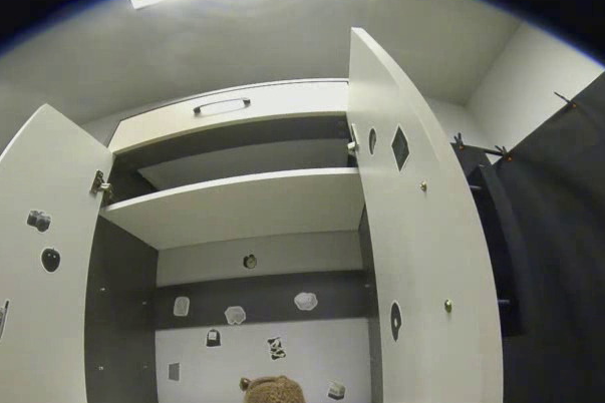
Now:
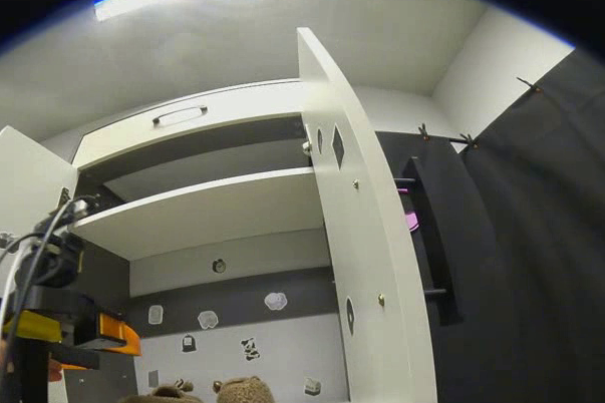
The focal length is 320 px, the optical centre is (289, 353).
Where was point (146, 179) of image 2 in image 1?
[181, 169]
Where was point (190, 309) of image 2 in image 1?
[217, 303]
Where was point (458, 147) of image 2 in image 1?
[492, 159]
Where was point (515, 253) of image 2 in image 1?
[541, 269]
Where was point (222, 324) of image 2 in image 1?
[249, 320]
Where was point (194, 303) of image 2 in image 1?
[221, 297]
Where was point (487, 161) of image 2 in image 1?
[521, 175]
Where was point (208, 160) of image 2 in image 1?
[248, 154]
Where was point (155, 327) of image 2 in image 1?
[179, 319]
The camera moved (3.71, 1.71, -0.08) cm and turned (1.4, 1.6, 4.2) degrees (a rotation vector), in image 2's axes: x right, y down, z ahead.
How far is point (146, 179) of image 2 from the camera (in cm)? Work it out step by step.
Same point in image 1: (181, 169)
Lens distortion: too large to triangulate
Depth by eye ≈ 55.6 cm
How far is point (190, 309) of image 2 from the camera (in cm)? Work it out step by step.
Same point in image 1: (217, 303)
Lens distortion: too large to triangulate
Depth by eye ≈ 73.6 cm
